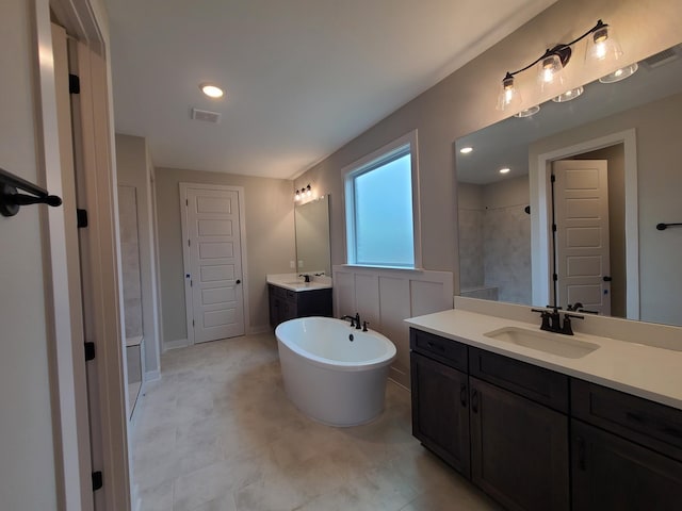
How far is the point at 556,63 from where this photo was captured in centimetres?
149

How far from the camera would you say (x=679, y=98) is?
48.0 inches

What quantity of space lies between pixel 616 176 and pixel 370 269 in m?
2.07

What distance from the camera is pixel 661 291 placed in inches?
51.4

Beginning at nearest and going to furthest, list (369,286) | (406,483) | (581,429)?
(581,429)
(406,483)
(369,286)

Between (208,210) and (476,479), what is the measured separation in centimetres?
433

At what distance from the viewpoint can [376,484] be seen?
166 cm

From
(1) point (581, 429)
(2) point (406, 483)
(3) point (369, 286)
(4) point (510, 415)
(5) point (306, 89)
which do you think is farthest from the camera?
(3) point (369, 286)

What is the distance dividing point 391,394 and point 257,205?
3.46 meters

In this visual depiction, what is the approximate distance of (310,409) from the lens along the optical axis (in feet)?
7.64

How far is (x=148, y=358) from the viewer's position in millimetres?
3076

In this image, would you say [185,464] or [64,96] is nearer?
[64,96]

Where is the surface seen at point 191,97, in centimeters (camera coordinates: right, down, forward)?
(-120, -127, 231)

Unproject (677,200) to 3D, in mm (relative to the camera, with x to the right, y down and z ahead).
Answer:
(1458, -238, 1247)

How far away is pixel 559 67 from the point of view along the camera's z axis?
1.49 m

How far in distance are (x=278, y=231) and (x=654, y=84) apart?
439 cm

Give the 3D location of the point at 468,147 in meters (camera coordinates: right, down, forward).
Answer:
(0.90, -0.77, 2.04)

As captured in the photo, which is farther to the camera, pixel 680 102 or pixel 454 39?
pixel 454 39

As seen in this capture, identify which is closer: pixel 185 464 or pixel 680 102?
pixel 680 102

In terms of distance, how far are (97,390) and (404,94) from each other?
2.75m

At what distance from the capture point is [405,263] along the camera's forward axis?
2840 mm

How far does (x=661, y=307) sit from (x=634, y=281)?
0.46 feet

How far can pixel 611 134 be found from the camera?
1412 millimetres
